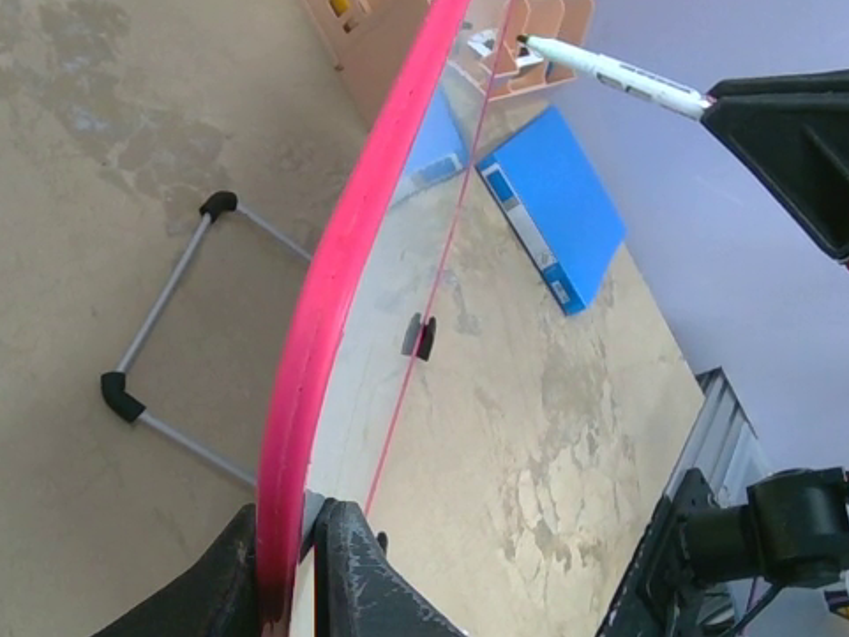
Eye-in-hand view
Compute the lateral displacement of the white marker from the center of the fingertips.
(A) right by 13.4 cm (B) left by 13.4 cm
A
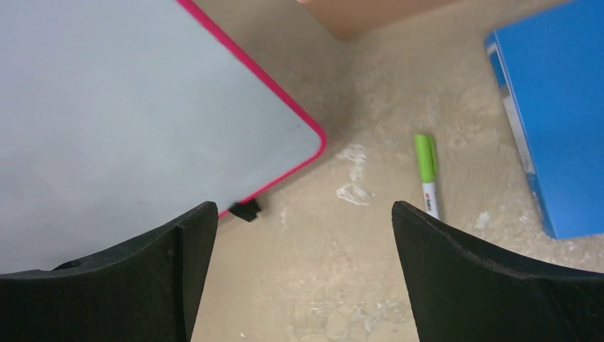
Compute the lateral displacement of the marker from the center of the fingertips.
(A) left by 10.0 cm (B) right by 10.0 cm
B
